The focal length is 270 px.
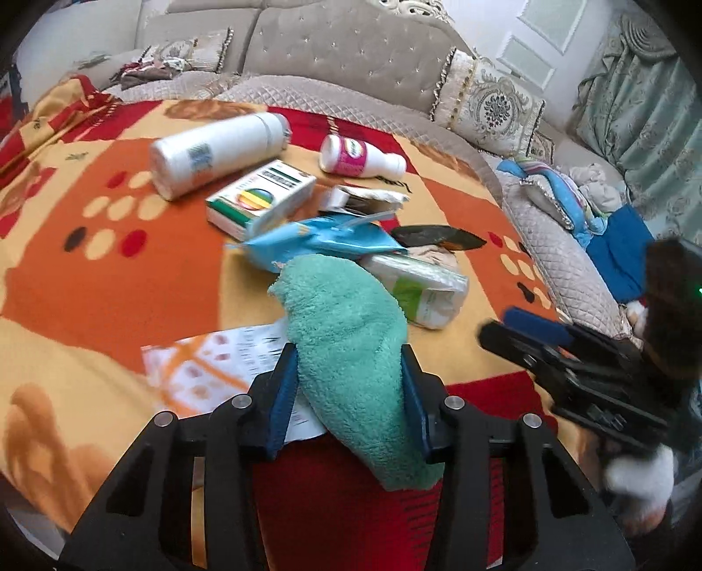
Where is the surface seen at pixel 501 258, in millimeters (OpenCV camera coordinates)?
(213, -40, 330)

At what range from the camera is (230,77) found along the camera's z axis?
1036 mm

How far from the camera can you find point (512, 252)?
352 mm

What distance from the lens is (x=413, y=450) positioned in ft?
0.308

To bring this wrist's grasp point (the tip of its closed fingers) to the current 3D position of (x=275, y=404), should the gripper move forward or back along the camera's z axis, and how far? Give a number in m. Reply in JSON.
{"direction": "back", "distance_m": 0.050}

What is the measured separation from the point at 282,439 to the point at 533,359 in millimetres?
129

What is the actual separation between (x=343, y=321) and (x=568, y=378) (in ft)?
0.377

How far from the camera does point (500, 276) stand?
0.302m

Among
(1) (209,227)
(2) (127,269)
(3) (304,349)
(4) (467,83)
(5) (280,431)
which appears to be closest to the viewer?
(5) (280,431)

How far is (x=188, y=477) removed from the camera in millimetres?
58

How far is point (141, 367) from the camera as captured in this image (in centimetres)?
13.1

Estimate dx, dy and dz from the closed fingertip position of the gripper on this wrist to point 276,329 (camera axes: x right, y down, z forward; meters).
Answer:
(-0.038, -0.012, 0.012)

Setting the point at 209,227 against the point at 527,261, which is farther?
the point at 527,261

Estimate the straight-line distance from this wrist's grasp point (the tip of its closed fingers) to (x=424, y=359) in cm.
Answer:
9.3

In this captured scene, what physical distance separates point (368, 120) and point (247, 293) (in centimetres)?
100.2

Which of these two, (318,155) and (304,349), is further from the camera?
(318,155)

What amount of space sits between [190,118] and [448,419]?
53.0cm

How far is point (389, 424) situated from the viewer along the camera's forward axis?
0.321ft

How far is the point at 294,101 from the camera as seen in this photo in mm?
859

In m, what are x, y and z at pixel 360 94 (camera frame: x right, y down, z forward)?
(0.066, -0.974, 1.120)

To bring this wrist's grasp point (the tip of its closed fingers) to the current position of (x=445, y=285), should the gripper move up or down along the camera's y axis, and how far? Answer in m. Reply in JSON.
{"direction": "up", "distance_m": 0.036}

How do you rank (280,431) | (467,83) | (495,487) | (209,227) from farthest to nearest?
(467,83) > (209,227) > (495,487) > (280,431)

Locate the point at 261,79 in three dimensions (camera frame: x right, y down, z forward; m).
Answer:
(-0.395, -0.954, 0.930)

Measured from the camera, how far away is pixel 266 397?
0.273 ft

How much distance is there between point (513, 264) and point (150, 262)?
42.4 cm

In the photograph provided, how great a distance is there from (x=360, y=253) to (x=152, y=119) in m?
0.482

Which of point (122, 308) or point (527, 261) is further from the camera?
point (527, 261)
